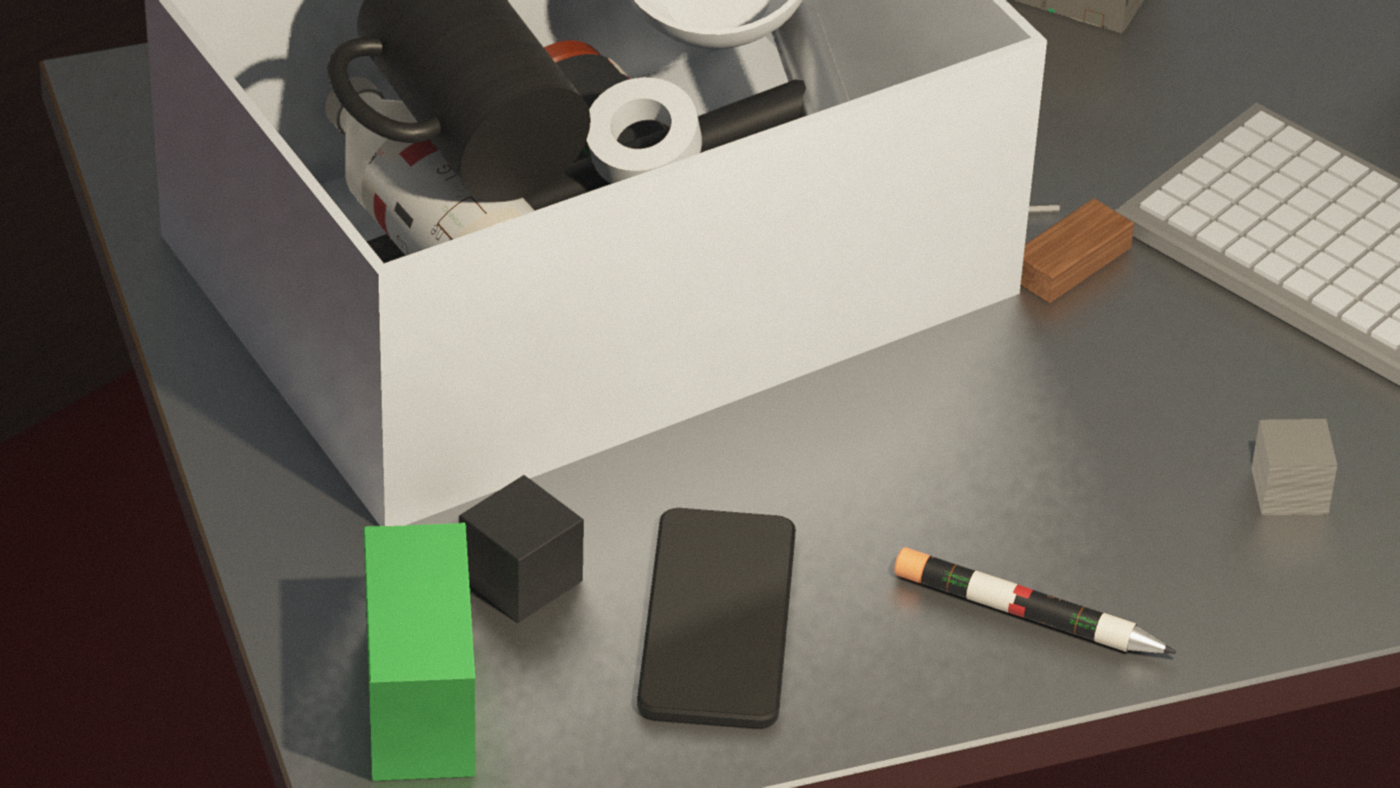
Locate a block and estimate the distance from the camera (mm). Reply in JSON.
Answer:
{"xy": [1074, 249], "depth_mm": 2269}

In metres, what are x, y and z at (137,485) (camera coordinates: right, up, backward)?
(-0.449, -0.073, -3.401)

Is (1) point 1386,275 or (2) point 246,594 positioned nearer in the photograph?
(2) point 246,594

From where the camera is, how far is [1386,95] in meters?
2.407

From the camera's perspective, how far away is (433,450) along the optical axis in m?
2.102

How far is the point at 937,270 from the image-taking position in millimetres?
2223

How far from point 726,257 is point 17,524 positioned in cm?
136.3

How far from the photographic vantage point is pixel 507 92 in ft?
6.866

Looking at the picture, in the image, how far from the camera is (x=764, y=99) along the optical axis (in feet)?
7.256

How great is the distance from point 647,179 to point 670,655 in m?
0.231

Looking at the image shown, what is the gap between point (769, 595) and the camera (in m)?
2.085

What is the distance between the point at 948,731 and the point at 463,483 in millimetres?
281

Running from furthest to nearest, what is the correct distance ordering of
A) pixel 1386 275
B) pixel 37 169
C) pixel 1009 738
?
pixel 37 169 > pixel 1386 275 > pixel 1009 738

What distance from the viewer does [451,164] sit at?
2.117 m

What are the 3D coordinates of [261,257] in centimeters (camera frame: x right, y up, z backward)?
(-22.1, 6.9, -214.9)

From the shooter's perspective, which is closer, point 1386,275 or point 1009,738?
point 1009,738

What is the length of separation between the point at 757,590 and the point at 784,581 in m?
0.015

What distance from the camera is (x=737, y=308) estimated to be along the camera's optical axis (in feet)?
7.078
